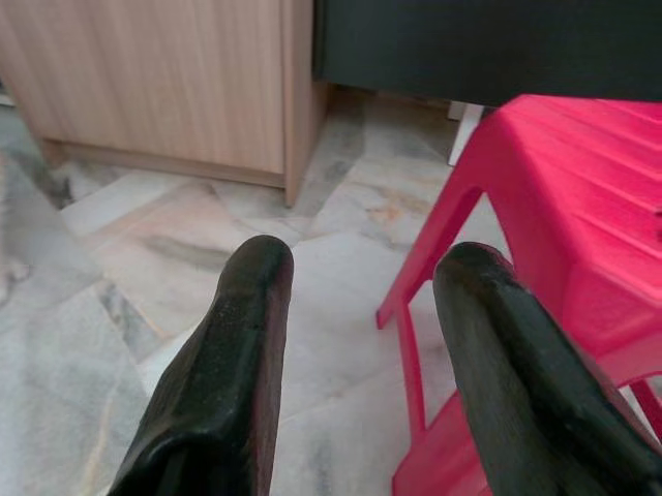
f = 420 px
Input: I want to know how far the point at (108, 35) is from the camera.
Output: That's 71.9 centimeters.
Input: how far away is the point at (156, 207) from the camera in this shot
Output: Somewhere near 90.7 centimeters.
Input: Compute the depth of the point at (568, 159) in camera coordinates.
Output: 34.5 centimeters.
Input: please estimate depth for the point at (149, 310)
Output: Approximately 74.0 centimeters.
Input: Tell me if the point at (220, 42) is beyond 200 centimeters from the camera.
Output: no
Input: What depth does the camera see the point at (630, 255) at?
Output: About 26.8 centimeters.
